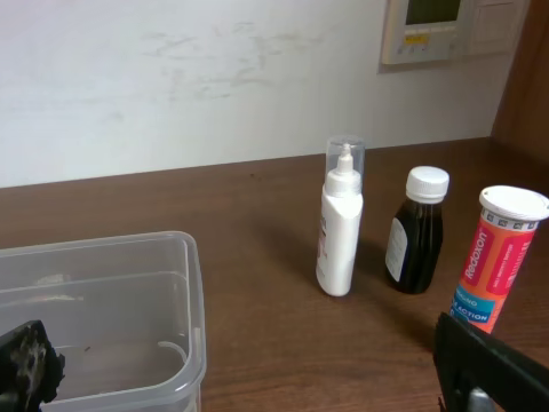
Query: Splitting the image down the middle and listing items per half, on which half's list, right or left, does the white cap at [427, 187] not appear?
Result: Left.
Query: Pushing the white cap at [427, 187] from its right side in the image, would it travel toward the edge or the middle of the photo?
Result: The middle.
